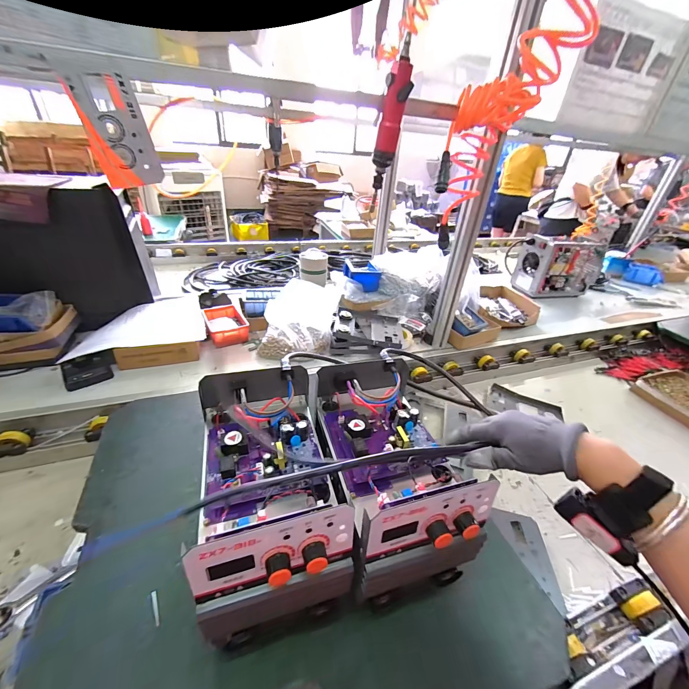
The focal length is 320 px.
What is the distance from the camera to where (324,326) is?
0.83 meters

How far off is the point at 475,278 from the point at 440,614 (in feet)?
5.09

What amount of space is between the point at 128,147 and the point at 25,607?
0.65 m

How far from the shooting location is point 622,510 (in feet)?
0.93

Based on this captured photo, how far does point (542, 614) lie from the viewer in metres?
0.40

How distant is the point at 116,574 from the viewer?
379mm

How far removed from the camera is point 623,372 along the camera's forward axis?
1.03 meters

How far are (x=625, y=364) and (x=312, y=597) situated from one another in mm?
1235

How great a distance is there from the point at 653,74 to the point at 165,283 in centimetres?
153.2

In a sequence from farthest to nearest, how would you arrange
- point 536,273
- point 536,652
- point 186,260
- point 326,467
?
1. point 186,260
2. point 536,273
3. point 536,652
4. point 326,467

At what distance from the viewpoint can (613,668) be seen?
0.37 meters

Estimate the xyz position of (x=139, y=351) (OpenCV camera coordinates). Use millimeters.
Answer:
(-471, 16, 729)

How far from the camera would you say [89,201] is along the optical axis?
0.72 meters

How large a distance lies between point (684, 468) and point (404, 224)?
6.177ft

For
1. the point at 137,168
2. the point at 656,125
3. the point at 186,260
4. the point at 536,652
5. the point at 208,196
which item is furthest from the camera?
the point at 208,196

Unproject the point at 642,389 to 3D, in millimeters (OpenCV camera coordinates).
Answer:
(888, 135, 950)

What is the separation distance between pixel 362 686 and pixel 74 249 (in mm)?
965

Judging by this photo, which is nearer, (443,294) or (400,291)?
(443,294)

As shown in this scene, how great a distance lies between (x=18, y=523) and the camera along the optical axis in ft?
1.70

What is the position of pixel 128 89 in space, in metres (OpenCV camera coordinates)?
(-0.294, -0.347, 0.433)

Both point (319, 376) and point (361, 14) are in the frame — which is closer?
point (319, 376)

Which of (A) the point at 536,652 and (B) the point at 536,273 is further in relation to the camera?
(B) the point at 536,273

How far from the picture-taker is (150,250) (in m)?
1.48
